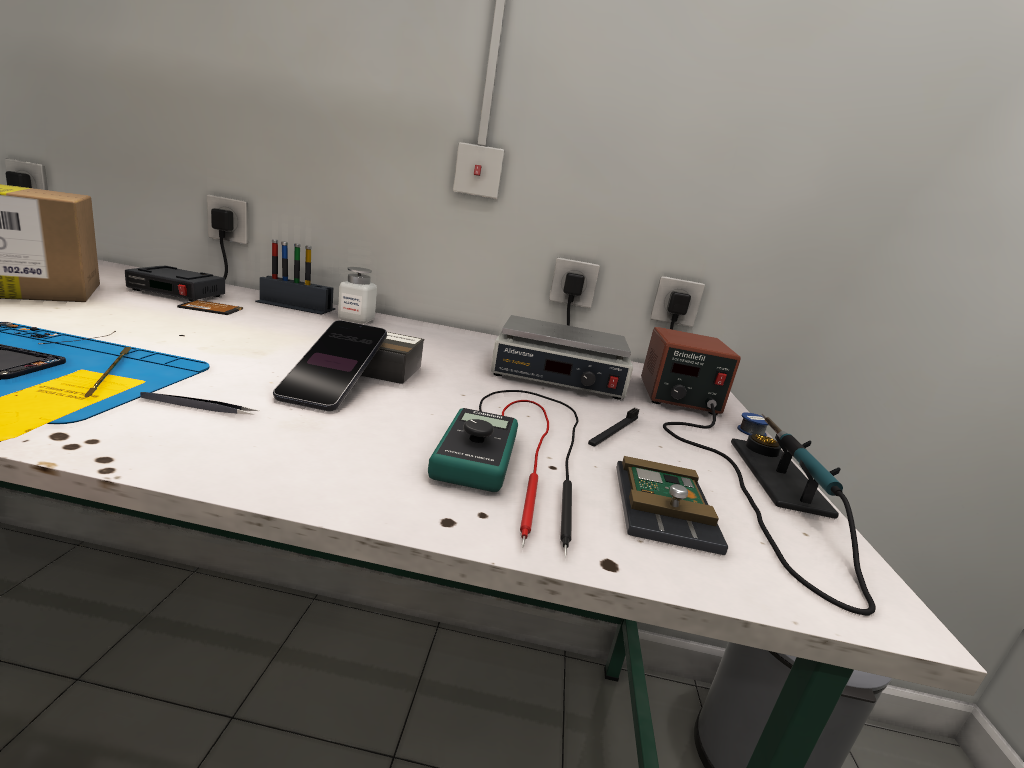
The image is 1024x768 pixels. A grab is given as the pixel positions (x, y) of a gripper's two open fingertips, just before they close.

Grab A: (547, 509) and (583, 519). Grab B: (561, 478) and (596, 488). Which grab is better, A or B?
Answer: A

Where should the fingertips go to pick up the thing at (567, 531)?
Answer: [[548, 512], [582, 518]]

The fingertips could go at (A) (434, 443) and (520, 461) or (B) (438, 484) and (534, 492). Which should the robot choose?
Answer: A

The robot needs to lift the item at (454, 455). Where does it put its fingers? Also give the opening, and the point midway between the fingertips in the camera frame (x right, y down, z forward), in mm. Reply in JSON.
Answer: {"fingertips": [[434, 443], [520, 460]], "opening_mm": 89, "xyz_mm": [-35, 69, 511]}

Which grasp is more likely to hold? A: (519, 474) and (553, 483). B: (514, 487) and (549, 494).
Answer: B

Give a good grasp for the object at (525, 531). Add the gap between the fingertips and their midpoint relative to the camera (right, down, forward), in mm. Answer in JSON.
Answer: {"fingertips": [[512, 504], [544, 511]], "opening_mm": 29, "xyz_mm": [14, 108, 440]}

